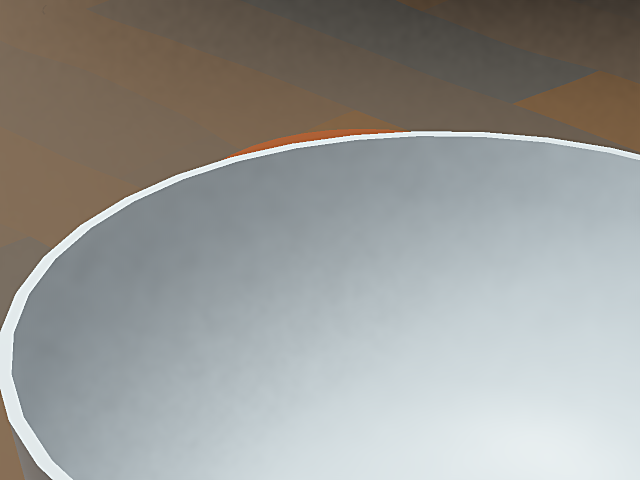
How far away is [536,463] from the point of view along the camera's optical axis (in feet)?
1.49

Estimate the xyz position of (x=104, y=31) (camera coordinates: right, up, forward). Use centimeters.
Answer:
(-9.1, 8.8, 74.4)

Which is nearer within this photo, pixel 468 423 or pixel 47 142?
pixel 468 423

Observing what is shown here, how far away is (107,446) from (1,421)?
8.2 centimetres

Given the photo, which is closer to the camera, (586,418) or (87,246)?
(87,246)

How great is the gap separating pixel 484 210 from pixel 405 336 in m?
0.04

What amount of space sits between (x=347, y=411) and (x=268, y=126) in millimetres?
216

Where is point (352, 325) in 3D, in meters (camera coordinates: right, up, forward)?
(0.009, -0.023, 0.468)

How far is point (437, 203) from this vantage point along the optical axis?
1.540ft

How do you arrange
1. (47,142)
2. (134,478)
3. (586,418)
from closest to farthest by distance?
(134,478) → (586,418) → (47,142)

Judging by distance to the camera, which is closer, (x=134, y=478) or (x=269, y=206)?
(x=134, y=478)

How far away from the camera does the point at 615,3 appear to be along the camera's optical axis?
2.520 ft

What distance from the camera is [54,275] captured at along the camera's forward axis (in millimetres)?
405

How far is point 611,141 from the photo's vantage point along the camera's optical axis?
0.64m

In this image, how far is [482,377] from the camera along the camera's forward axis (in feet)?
1.53

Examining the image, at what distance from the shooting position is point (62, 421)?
39.9cm

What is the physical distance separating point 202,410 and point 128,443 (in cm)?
2.8

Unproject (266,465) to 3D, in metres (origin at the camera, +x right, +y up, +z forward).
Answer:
(-0.014, -0.057, 0.446)

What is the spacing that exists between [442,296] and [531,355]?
2.8 centimetres

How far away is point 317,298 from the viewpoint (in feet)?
1.53

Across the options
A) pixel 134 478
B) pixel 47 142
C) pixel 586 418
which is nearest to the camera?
pixel 134 478

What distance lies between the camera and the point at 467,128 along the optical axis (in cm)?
65.4

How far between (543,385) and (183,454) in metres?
0.10
